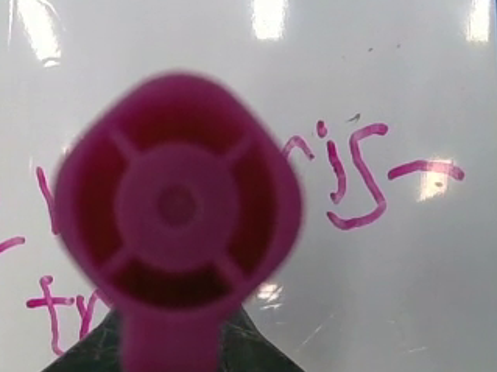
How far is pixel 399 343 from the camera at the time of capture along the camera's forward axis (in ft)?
0.588

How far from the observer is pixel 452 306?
0.570ft

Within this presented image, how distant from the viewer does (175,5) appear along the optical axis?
165 millimetres

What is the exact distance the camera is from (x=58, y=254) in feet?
0.630

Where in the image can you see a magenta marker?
[178,225]

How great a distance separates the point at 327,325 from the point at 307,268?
0.019m

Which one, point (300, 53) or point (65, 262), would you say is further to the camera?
point (65, 262)

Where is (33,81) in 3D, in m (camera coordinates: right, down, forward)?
(-0.064, -0.031, 0.178)

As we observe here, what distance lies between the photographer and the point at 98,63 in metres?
0.173

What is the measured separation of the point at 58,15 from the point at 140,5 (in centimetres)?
2.5

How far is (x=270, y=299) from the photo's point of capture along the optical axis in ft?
0.600

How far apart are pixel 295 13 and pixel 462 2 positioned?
0.040 m

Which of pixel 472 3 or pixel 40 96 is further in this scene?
pixel 40 96

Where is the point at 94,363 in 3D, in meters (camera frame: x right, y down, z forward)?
(-0.023, 0.027, 0.089)

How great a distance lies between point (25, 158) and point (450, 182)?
0.406ft

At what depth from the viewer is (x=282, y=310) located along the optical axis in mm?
183

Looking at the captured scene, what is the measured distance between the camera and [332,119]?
166mm

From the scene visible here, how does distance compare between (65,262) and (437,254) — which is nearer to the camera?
(437,254)
